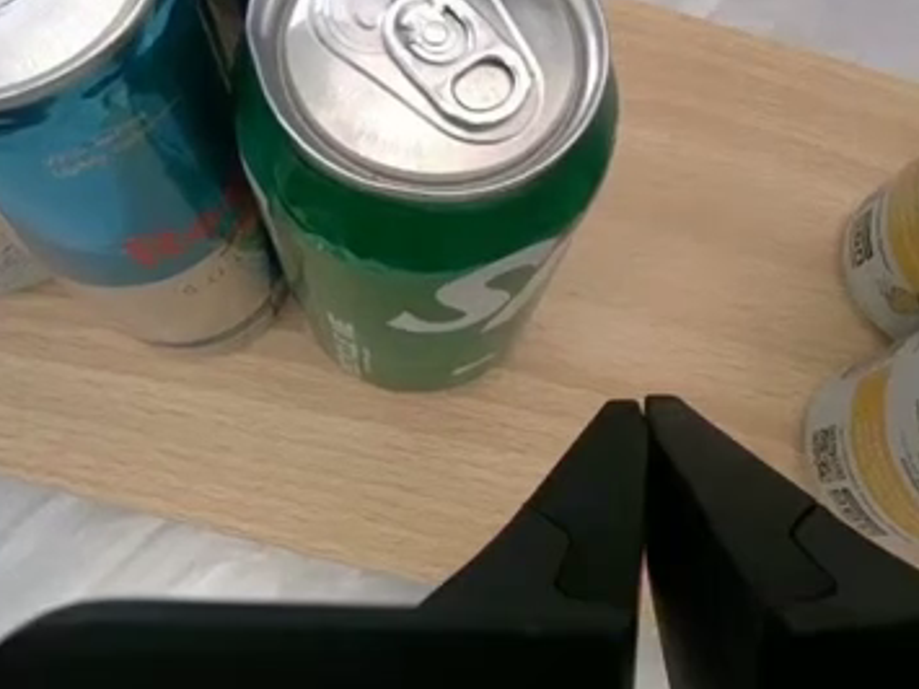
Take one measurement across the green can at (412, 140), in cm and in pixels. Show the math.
Real size ≈ 5.8 cm
Opposite edges: (239, 124), (610, 159)
Size in the image = √((610 − 239)² + (159 − 124)²) = 373 px
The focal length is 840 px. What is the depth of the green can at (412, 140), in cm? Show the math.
Depth = focal length × real size / size in the image = 840 × 5.8 / 373 = 13.1 cm
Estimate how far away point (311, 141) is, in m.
0.117
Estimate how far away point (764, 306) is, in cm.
25.4
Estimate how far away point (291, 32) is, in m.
0.122
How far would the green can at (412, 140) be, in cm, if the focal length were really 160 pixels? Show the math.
Depth = focal length × real size / size in the image = 160 × 5.8 / 373 = 2.5 cm
